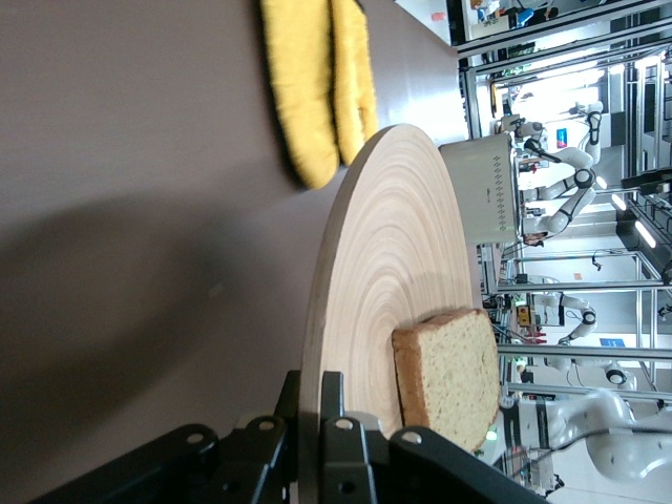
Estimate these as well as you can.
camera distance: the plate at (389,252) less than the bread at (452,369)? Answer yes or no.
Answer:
yes
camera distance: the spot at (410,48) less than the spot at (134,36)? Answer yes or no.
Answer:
no
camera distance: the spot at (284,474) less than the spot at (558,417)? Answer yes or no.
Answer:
yes
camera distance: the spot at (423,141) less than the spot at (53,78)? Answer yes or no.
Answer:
no
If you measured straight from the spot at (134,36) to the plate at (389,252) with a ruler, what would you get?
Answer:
roughly 199 millimeters
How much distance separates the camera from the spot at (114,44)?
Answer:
roughly 226 millimeters
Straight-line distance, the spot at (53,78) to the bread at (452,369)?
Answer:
roughly 293 millimeters
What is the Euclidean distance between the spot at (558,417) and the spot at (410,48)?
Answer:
roughly 930 millimeters
